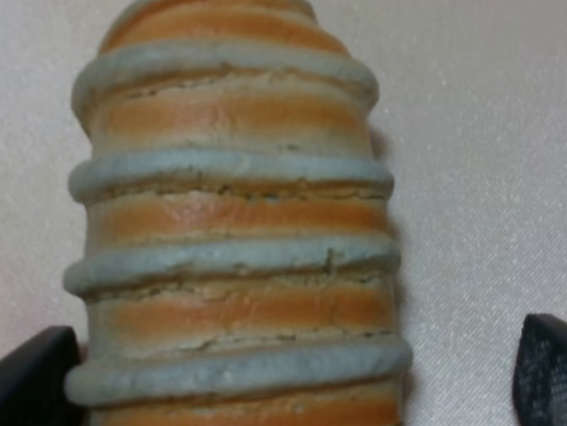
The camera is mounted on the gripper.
camera depth of the point at (350, 277)	0.10 m.
Euclidean distance the point at (367, 315) to the point at (114, 310)	0.04 m.
the point at (114, 310) distance to camera	0.10 m.
range the point at (133, 362) to the point at (350, 277)	0.04 m.
distance the point at (467, 311) to the point at (276, 124)	0.07 m.
